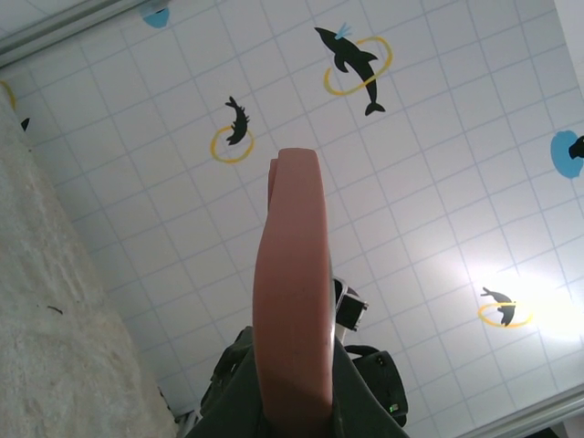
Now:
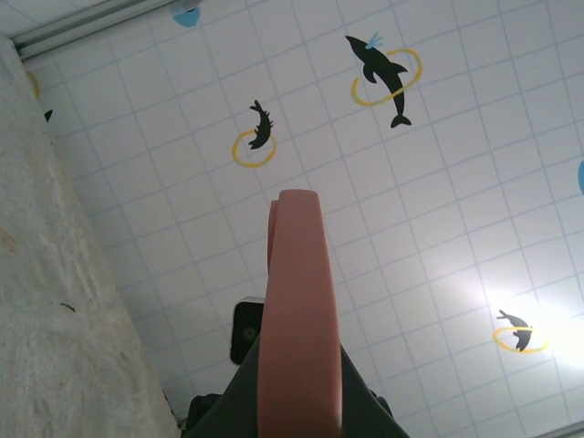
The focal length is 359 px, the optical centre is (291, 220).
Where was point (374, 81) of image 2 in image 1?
[346, 71]
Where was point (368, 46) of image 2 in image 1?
[337, 36]
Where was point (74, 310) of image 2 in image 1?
[61, 312]
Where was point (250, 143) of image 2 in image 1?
[228, 139]
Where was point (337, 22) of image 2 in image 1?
[305, 14]
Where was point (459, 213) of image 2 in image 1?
[437, 196]
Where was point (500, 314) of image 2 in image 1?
[484, 291]
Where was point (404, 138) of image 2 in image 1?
[379, 124]
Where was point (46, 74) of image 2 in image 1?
[21, 82]
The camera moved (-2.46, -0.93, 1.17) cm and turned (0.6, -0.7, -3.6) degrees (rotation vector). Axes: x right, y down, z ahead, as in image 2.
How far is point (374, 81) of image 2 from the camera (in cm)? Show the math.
Match in image 1: (346, 71)
Lens distortion: small
With the camera's turn undone = (346, 71) rotated by (-0.6, 0.7, 3.6) degrees = (359, 79)
Parallax in x = 359 - 374 = -15 px
Pixels from centre = 359 - 291 = 68 px
Depth = (focal length * move right - pixels from centre * move ahead) / parallax = (359 * (-2.46) - 68 * 1.17) / (-15) = (-883.14 - 79.56) / (-15) = -962.7 / (-15) = 64.2 cm
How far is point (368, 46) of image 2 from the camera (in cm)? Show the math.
Match in image 1: (337, 36)
Lens distortion: small
With the camera's turn undone = (337, 36) rotated by (-0.6, 0.7, 3.6) degrees = (353, 44)
Parallax in x = 353 - 368 = -15 px
Pixels from centre = 353 - 291 = 62 px
Depth = (focal length * move right - pixels from centre * move ahead) / parallax = (359 * (-2.46) - 62 * 1.17) / (-15) = (-883.14 - 72.54) / (-15) = -955.68 / (-15) = 63.7 cm
